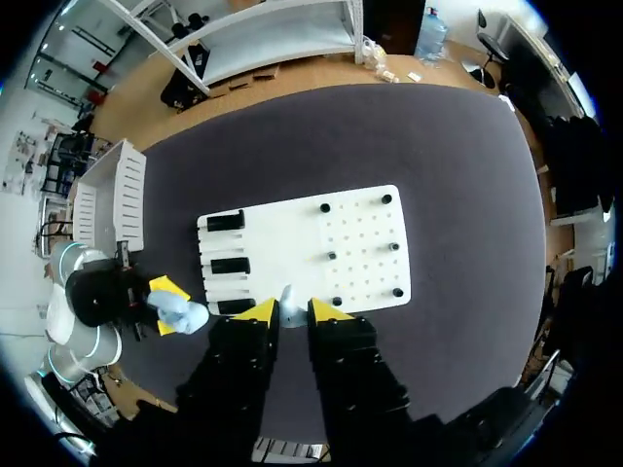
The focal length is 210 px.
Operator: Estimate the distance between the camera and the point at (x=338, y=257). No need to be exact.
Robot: 26 centimetres or so.
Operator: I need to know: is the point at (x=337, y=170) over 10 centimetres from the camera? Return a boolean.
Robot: True
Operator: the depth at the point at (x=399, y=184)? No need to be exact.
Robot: The depth is 25 centimetres.
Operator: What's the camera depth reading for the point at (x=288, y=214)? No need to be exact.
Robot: About 27 centimetres.
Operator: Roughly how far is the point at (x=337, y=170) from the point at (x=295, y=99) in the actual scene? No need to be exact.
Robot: About 15 centimetres.
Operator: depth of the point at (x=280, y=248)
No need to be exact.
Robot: The depth is 27 centimetres.
